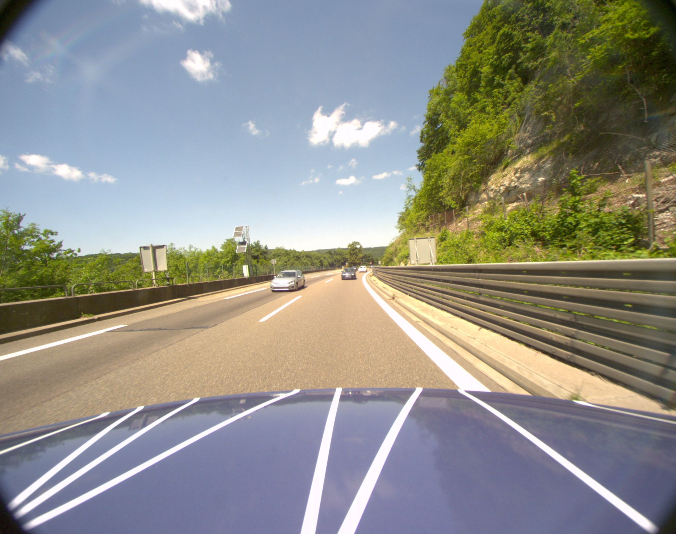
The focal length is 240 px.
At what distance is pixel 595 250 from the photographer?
5881mm

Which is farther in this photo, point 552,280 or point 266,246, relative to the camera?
point 266,246

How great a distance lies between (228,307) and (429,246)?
977 centimetres

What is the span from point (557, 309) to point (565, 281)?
0.44 m

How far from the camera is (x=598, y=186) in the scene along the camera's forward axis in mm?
10158

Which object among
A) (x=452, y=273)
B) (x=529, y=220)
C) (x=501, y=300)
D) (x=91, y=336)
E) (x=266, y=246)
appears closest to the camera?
(x=501, y=300)

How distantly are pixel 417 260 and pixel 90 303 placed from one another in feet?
42.0

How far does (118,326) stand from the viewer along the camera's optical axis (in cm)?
751

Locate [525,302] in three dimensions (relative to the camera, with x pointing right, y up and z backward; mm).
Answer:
(2936, -519, -3747)

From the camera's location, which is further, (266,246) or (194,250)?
(266,246)

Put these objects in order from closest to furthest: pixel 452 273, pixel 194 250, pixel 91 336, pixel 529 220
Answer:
1. pixel 452 273
2. pixel 91 336
3. pixel 529 220
4. pixel 194 250

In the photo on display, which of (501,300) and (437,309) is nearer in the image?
(501,300)

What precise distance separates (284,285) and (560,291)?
14.2m

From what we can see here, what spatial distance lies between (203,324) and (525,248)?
1114cm

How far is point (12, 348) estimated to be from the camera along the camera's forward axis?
5.56 m

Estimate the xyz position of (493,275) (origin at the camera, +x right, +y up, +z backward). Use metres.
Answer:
(2.80, -0.12, -4.32)

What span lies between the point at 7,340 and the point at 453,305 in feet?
36.5

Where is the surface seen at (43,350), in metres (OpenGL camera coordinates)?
(-6.69, -1.83, -5.37)

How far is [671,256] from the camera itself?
3.95 meters

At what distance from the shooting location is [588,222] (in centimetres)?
660

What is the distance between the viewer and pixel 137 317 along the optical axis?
8.81 meters

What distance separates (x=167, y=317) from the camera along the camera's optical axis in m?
8.74

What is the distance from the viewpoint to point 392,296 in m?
11.6
